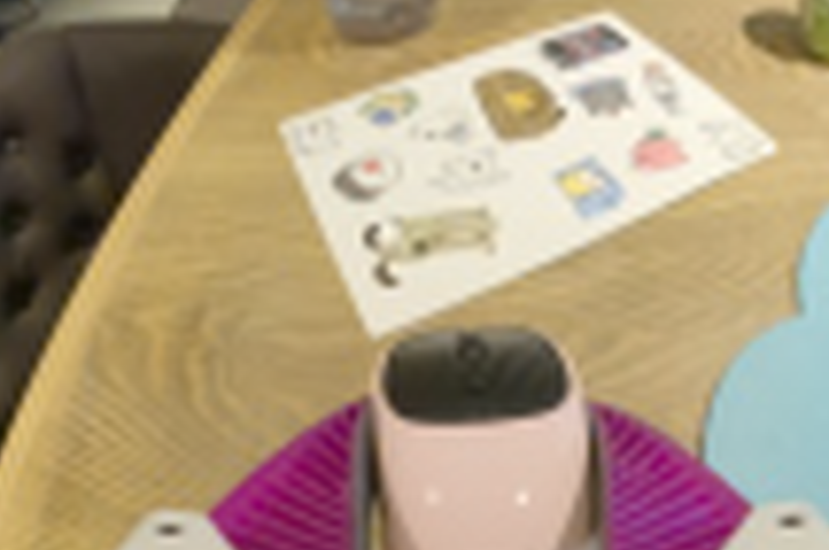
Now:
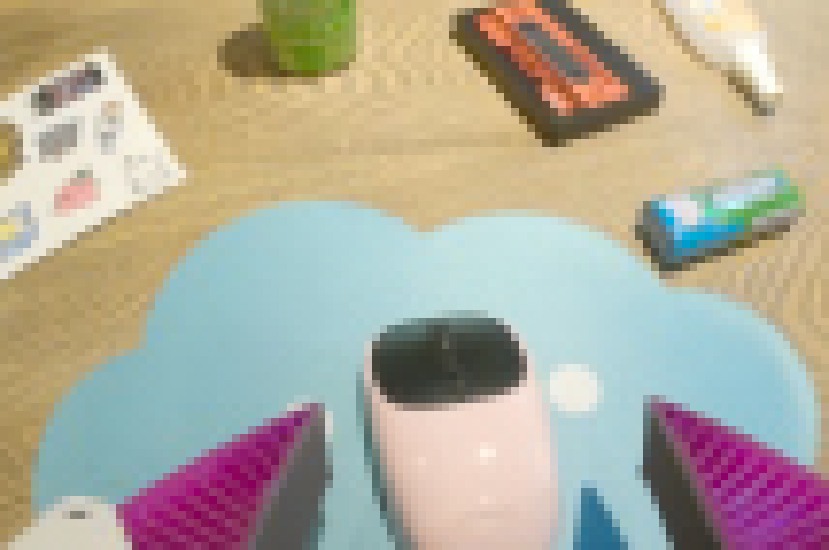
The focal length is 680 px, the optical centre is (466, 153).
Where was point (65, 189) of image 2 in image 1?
[639, 148]
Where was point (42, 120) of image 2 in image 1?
[568, 73]
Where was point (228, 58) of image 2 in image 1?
[756, 37]
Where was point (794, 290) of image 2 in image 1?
out of view
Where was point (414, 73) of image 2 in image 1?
out of view
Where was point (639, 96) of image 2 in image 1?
out of view
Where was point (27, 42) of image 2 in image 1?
out of view
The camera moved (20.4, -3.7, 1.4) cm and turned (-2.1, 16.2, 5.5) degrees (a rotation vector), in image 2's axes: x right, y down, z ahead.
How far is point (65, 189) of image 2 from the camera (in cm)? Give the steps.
Same point in image 1: (639, 148)
Lens distortion: too large to triangulate
Estimated depth ~ 31.8 cm
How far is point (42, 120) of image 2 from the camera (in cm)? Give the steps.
Same point in image 1: (568, 73)
Lens distortion: too large to triangulate
Estimated depth ~ 35.6 cm
